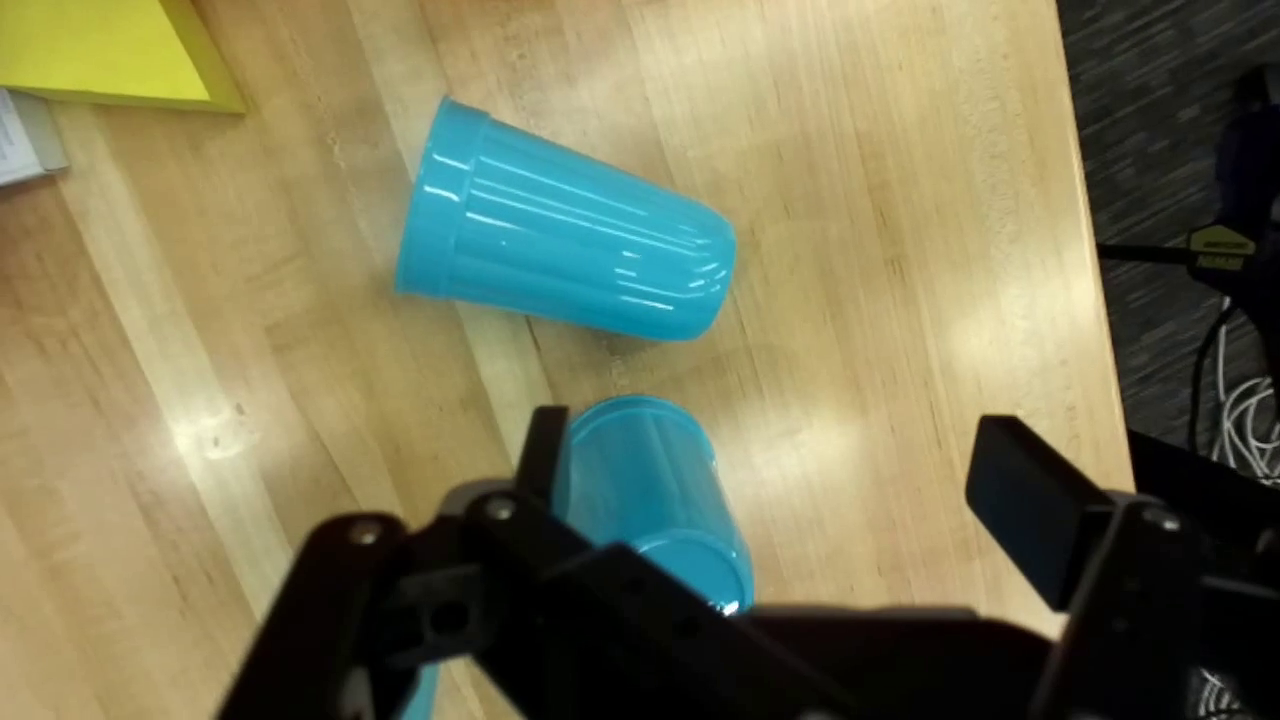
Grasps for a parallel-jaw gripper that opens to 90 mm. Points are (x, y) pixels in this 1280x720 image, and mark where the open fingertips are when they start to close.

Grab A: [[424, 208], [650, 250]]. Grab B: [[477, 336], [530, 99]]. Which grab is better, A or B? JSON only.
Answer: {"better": "B", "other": "slips"}

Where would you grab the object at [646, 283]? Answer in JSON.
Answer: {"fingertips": [[514, 339], [564, 115]]}

